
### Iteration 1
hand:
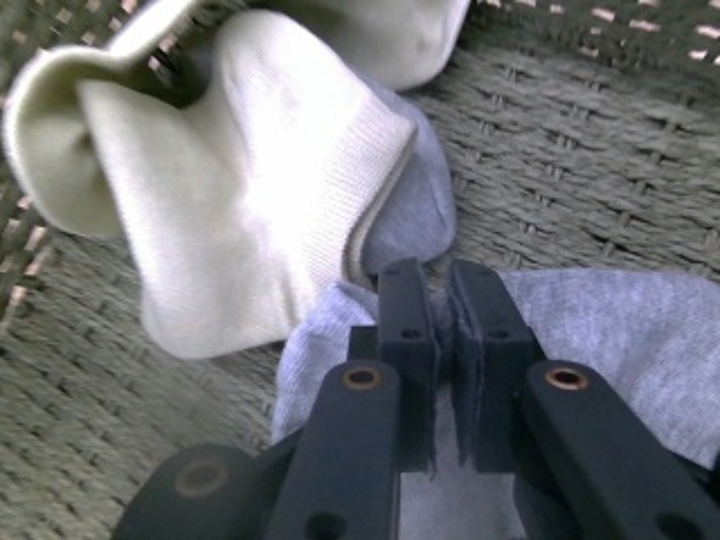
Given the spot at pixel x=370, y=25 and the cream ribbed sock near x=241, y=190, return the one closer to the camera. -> the cream ribbed sock near x=241, y=190
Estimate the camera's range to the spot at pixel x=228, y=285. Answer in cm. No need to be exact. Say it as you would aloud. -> fourteen centimetres

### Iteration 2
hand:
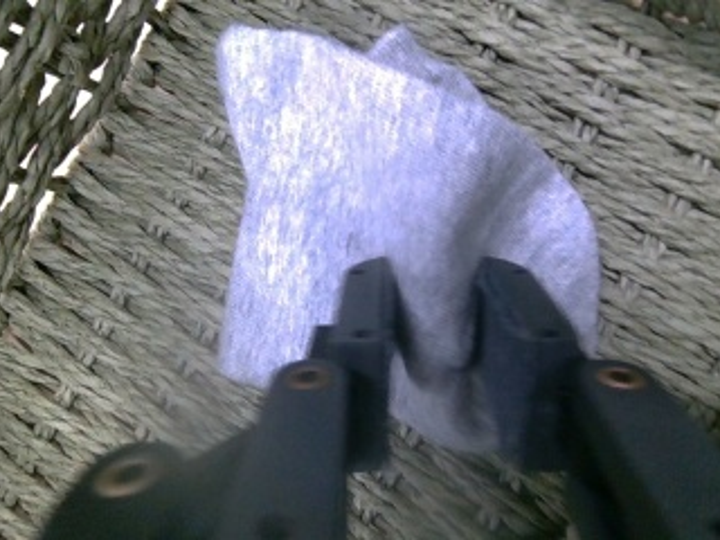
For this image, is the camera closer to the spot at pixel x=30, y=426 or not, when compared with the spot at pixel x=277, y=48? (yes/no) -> no
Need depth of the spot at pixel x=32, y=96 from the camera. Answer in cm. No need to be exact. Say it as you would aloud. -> eleven centimetres
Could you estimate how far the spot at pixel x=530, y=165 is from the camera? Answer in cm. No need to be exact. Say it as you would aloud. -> nine centimetres

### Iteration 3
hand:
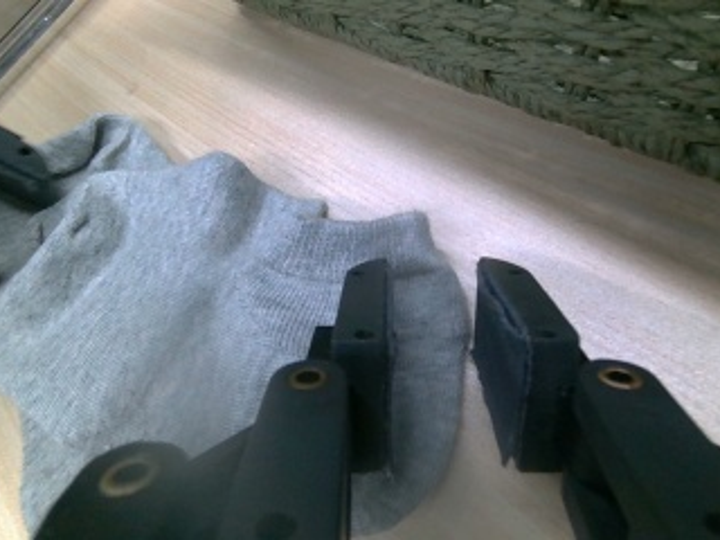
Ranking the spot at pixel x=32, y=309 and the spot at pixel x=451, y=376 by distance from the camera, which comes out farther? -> the spot at pixel x=32, y=309
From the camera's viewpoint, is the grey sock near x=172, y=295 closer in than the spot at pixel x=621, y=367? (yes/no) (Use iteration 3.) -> no
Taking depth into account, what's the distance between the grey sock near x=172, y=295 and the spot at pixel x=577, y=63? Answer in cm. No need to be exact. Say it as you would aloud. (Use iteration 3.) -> eleven centimetres

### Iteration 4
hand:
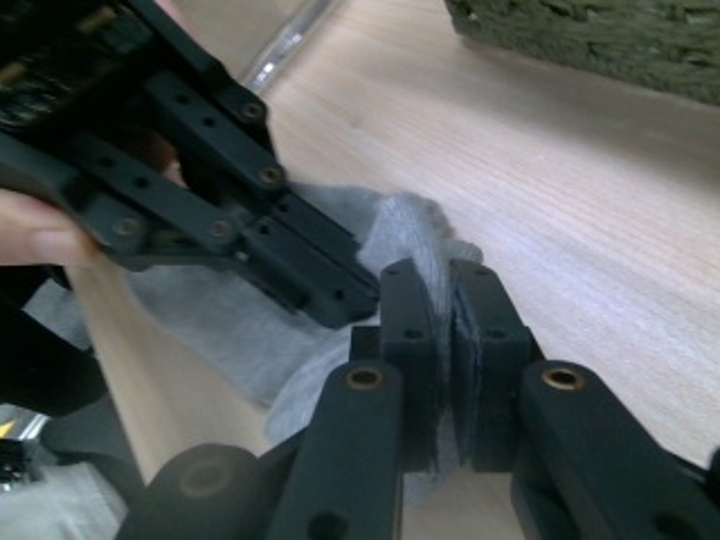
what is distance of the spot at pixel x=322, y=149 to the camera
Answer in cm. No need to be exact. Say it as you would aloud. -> twenty centimetres
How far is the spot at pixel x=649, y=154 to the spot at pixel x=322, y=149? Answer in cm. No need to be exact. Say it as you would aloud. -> twelve centimetres
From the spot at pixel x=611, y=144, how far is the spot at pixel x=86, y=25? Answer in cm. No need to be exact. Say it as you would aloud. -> fifteen centimetres
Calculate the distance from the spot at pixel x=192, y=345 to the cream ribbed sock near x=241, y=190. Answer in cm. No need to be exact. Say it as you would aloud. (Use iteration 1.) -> five centimetres
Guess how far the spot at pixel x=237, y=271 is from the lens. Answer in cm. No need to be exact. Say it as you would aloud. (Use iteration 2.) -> eleven centimetres
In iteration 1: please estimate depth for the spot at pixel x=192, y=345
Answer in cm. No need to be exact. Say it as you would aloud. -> fourteen centimetres
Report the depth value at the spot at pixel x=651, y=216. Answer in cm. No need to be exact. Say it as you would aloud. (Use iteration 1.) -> fourteen centimetres
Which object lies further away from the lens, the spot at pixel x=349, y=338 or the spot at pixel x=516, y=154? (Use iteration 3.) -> the spot at pixel x=516, y=154
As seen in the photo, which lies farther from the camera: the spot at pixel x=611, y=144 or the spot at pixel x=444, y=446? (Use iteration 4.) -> the spot at pixel x=611, y=144
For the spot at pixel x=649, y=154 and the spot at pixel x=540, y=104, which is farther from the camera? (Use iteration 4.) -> the spot at pixel x=540, y=104
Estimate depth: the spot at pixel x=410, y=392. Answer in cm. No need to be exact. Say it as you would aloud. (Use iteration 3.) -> nine centimetres
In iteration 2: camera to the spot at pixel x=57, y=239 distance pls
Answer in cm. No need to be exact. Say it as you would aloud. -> fourteen centimetres
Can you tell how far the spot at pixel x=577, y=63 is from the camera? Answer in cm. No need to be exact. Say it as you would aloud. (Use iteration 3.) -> ten centimetres
